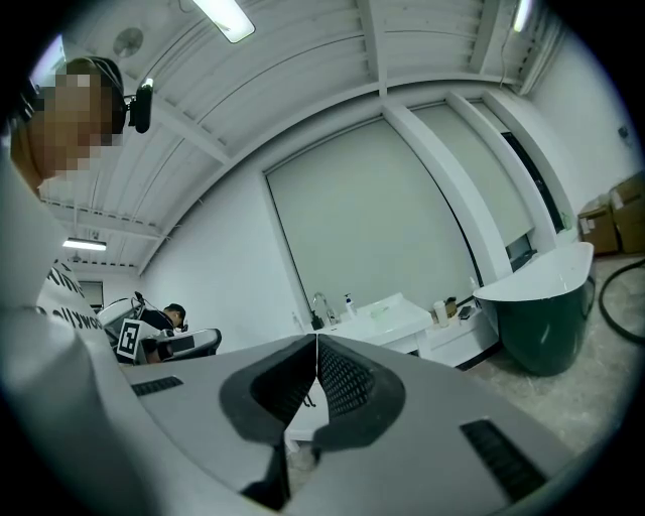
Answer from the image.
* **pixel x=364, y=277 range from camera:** 1.23 m.
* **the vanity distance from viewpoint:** 0.72 m.
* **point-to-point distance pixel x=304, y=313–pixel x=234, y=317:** 0.76 m.
